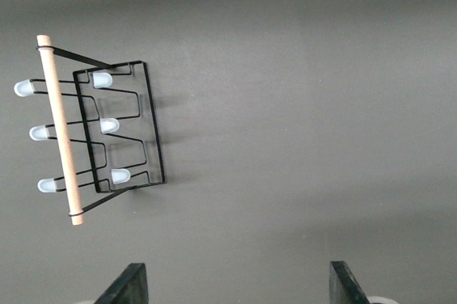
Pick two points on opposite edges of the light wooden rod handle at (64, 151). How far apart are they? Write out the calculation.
Real size ~ 25.1 cm
Edge pixels: (42, 35), (79, 224)
Size in pixels = sqrt((79 - 42)**2 + (224 - 35)**2) = 193 px
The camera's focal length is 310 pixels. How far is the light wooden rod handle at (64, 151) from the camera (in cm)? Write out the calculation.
Depth = focal length * real size / size in pixels = 310 * 25.1 / 193 = 40.3 cm
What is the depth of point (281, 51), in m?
0.561
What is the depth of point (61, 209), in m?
0.607
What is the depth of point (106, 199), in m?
0.561
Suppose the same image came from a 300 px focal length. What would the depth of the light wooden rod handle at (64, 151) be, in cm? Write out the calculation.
Depth = focal length * real size / size in pixels = 300 * 25.1 / 193 = 39.0 cm
